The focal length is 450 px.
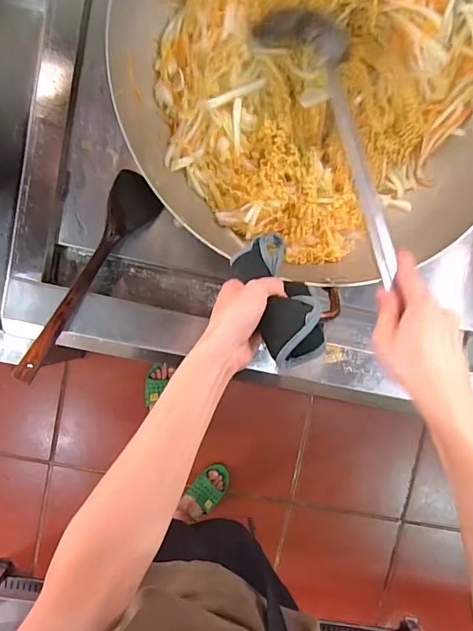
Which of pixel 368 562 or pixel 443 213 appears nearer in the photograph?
pixel 443 213

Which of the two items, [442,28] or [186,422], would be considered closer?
[186,422]

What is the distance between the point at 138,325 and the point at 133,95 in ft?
0.93

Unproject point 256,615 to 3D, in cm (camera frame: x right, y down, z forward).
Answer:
(2.4, 35.8, 48.6)

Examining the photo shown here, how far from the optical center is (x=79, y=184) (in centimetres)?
65.9

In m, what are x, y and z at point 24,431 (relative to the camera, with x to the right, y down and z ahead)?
(-0.684, 0.376, 1.332)

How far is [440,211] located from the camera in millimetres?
636

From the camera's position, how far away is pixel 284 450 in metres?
1.47

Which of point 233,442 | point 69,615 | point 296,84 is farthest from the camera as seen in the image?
point 233,442

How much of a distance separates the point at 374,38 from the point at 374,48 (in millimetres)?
11

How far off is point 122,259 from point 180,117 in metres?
0.21

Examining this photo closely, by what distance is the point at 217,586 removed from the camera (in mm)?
500

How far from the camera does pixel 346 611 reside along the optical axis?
157.6cm

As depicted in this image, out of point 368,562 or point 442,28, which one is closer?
point 442,28

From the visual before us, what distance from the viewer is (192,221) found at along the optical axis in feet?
1.94

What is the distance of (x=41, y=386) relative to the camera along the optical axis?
132.6 cm

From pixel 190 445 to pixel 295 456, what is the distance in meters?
1.15

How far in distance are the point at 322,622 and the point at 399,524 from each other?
1.601 ft

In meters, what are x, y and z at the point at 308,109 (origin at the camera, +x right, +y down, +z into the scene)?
(0.091, -0.267, 0.664)

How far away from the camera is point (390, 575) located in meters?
1.54

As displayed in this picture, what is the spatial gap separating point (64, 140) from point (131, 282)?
21.5 centimetres

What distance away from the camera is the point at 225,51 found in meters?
0.60

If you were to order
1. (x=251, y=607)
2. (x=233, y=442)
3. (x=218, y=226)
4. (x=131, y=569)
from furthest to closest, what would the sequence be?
(x=233, y=442), (x=218, y=226), (x=251, y=607), (x=131, y=569)
